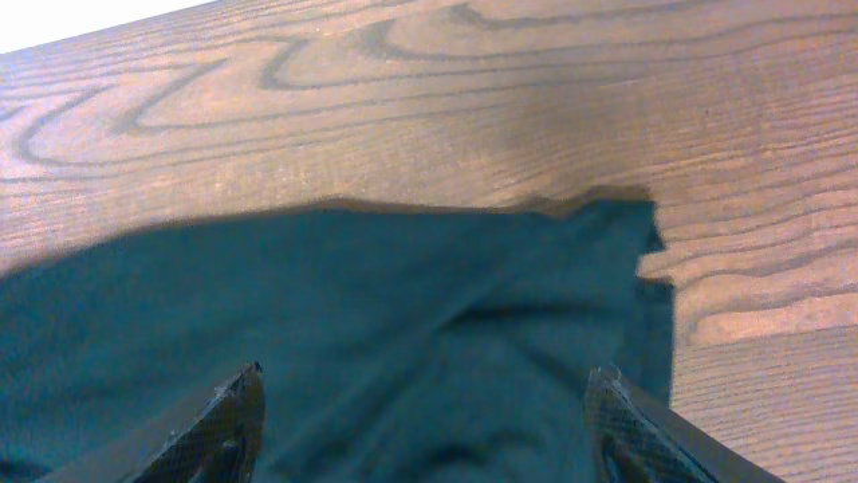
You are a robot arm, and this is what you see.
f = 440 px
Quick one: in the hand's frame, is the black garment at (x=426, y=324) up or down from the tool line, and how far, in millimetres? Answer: Move 109mm down.
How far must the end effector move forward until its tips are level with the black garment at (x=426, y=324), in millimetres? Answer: 181mm from the fingertips.
